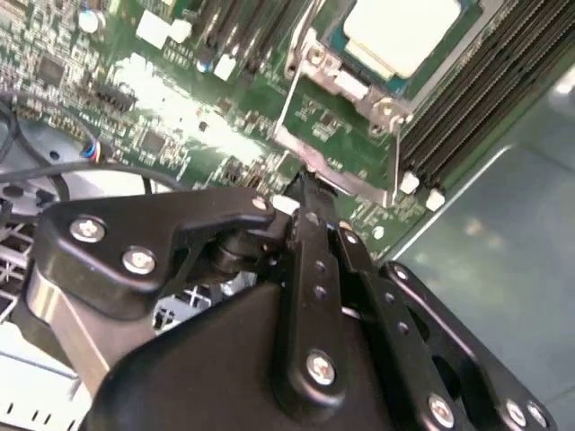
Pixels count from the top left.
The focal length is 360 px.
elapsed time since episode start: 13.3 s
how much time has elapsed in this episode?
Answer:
13.3 s
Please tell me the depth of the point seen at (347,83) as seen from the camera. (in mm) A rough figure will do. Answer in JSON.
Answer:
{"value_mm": 179}
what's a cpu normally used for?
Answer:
It runs a computer's instructions and does its main processing.
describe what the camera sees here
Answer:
A black robotic gripper is reaching over a green circuit board with a processor, black memory slots and some cables around it.
